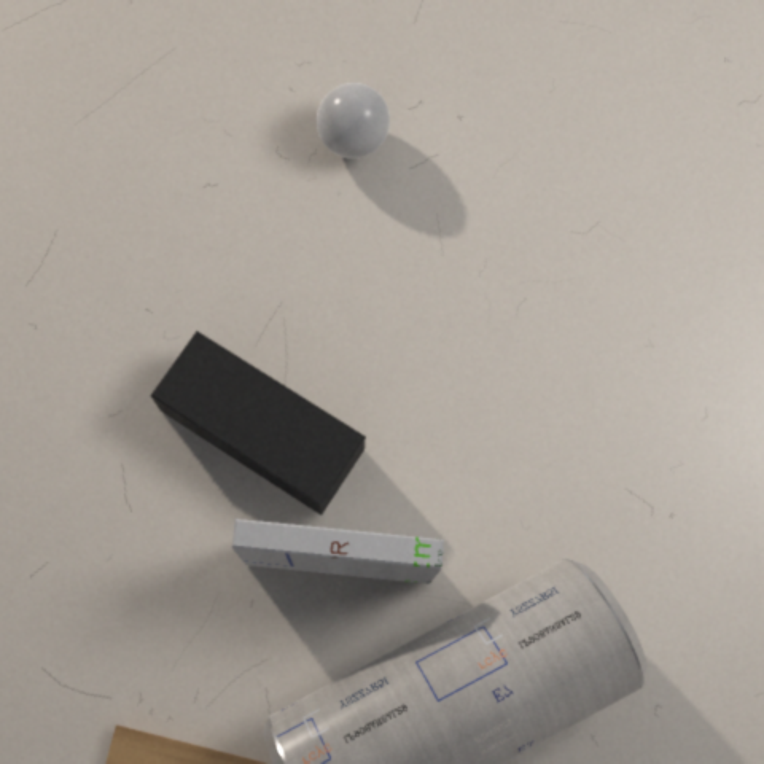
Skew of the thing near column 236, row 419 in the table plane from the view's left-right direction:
32 degrees
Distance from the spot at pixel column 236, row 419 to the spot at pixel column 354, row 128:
14 cm
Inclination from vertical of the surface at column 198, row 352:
90 degrees
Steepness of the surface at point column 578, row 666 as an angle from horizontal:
17 degrees
